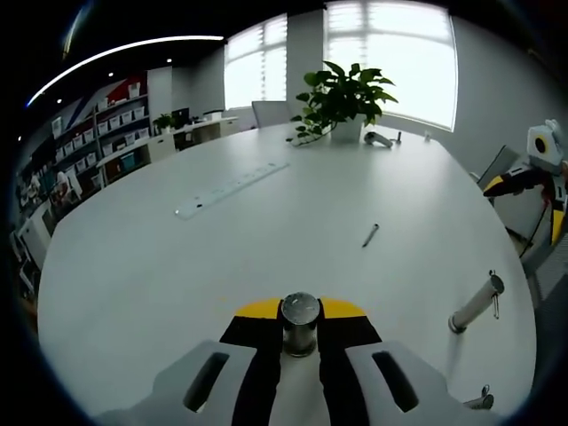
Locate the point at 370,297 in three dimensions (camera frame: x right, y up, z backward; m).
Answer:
(0.070, -0.076, -0.156)

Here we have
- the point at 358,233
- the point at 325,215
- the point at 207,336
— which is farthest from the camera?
the point at 325,215

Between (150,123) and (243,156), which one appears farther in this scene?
(150,123)

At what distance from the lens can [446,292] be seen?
0.145m

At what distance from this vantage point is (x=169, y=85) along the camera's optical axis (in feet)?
10.211

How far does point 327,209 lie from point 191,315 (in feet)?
0.761

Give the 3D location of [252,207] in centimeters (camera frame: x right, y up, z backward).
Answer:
(-6.9, 1.6, -28.9)

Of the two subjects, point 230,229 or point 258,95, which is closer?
point 230,229

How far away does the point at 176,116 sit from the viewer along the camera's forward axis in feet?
8.096

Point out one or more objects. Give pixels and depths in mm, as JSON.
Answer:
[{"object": "held pin", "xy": [301, 326], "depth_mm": 84}]

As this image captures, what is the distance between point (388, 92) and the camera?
169.0cm

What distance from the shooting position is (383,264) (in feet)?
0.623

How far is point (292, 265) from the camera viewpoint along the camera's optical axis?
7.56 inches

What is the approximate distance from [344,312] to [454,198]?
0.442m

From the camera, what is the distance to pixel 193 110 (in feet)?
13.201

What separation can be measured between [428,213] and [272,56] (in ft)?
11.212

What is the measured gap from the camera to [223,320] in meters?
0.136

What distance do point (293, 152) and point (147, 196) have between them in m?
0.433
